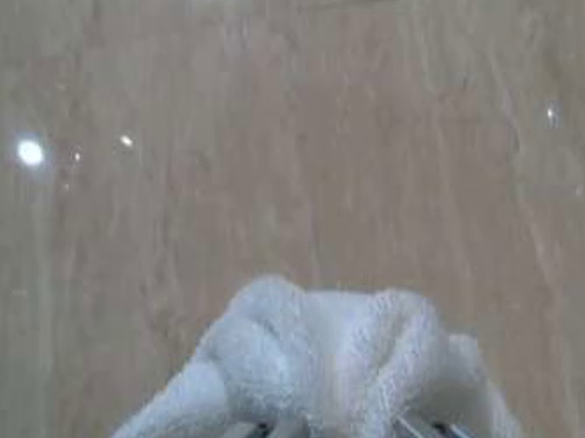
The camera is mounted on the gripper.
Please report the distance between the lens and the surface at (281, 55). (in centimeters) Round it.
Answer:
39 centimeters
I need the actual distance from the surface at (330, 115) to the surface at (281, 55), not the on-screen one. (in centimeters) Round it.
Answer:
5 centimeters
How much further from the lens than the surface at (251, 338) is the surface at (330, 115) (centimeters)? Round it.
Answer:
16 centimeters
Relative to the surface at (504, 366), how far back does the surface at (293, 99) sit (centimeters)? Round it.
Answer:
7 centimeters
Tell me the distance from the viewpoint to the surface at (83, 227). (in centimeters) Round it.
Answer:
36 centimeters
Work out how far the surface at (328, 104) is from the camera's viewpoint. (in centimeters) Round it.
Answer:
38 centimeters
